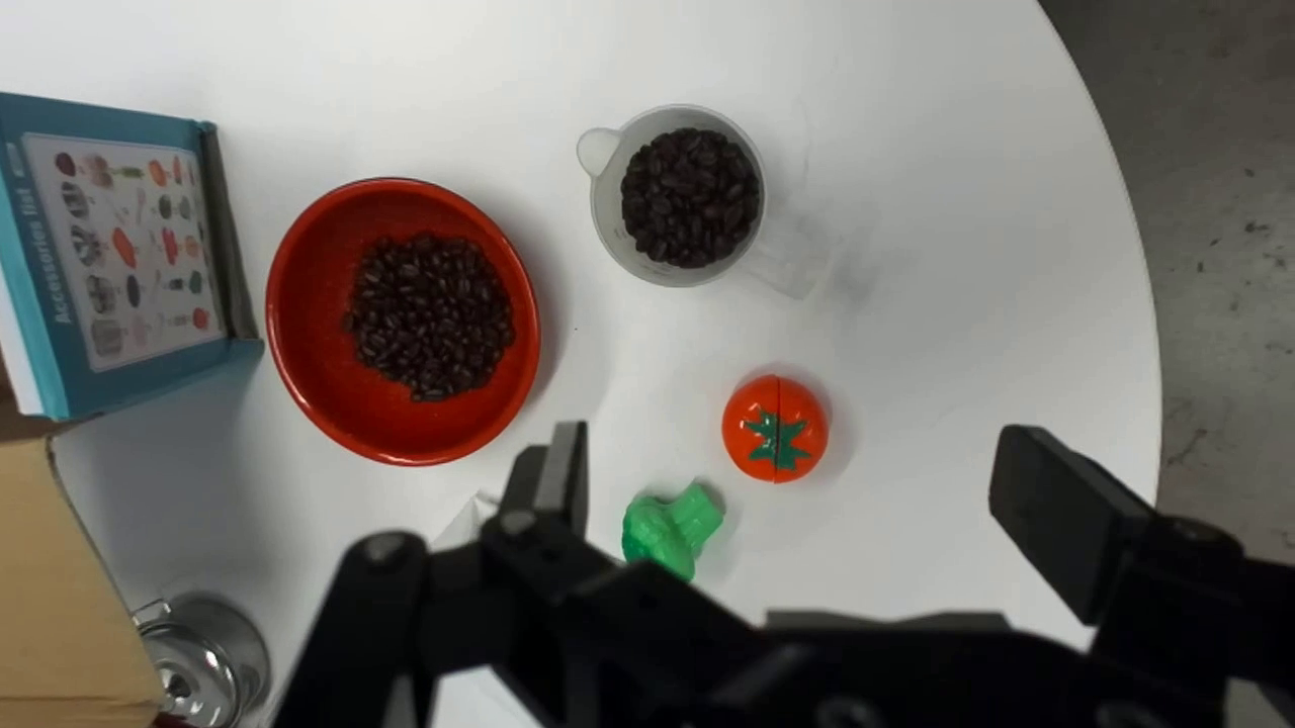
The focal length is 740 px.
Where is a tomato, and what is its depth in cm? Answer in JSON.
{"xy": [754, 445], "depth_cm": 40.3}
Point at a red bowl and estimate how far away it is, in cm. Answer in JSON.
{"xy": [406, 322], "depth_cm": 46.1}
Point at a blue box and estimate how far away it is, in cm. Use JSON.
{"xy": [131, 252], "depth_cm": 39.2}
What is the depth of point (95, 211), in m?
0.374
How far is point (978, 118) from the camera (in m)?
0.393
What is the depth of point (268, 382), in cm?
49.9
